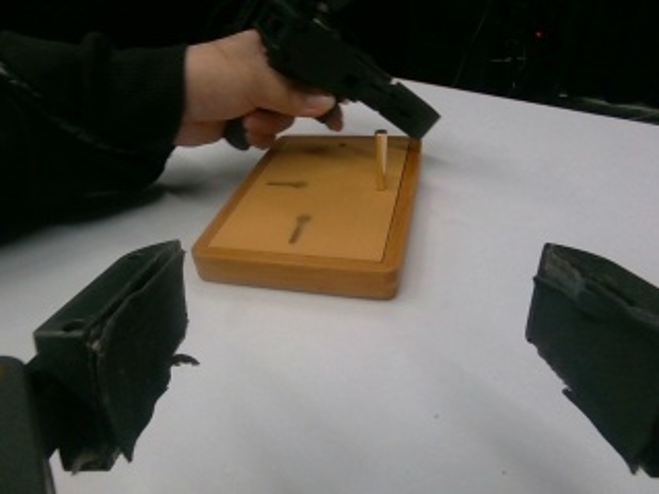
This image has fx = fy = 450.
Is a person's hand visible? Yes, on the left.
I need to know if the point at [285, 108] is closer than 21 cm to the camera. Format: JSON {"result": false}
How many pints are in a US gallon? There are 8 pints in a US gallon.
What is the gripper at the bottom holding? The gripper's jaws are open and it isn't holding anything.
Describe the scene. A shallow wooden board with a rounded rim lies on a white surface, with a thin upright peg standing in it and a few dark marks on its face. A hand in a dark sleeve holds a black device over the far end of the board. Two dark, worn gripper jaws frame the view on the left and right, and the background is dark.
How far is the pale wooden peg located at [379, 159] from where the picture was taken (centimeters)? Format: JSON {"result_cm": 30.6}
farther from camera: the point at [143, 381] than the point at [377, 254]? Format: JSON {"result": false}
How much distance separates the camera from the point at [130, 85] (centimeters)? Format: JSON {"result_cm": 27.9}
